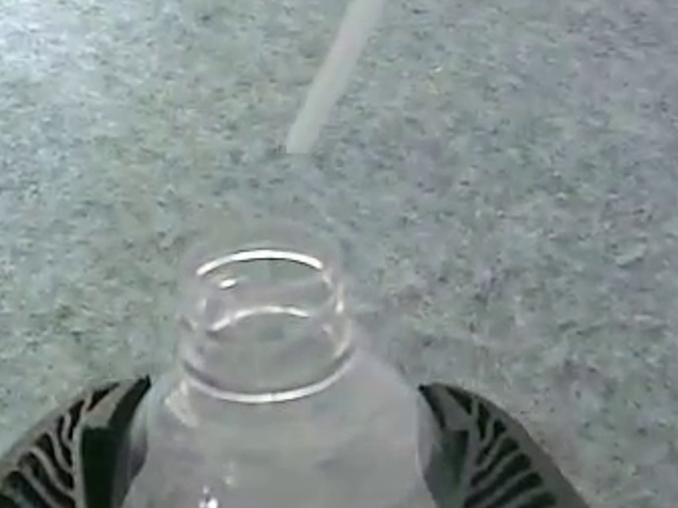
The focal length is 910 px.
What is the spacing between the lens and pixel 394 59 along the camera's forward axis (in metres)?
0.41

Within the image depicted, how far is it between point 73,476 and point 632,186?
29.7 centimetres

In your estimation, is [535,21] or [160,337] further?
[535,21]

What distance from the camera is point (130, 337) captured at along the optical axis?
292 mm

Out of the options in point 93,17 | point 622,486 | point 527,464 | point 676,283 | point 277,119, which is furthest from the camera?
point 93,17

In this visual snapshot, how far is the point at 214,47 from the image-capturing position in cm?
40.6

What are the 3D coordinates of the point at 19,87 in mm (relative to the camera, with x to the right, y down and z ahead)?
(-134, -70, 377)

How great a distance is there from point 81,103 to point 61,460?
0.29 metres

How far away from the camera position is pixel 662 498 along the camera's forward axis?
0.27 meters

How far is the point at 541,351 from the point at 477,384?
0.03 meters

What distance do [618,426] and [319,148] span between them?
6.06 inches

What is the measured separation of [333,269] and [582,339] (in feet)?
0.28

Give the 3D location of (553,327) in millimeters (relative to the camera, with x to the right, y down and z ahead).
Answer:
(71, 24, 305)

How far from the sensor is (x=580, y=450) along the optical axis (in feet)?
0.90

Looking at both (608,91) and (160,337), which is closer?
(160,337)

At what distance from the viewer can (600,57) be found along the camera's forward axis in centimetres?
41.9

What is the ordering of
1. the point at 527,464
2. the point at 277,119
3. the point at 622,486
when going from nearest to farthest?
the point at 527,464
the point at 622,486
the point at 277,119

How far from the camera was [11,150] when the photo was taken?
0.35 m

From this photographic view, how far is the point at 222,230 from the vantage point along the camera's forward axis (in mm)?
326

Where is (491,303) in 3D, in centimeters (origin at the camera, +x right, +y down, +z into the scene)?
(5.2, 1.7, 31.0)

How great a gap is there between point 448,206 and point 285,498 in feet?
0.77

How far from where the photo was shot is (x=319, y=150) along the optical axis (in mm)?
360
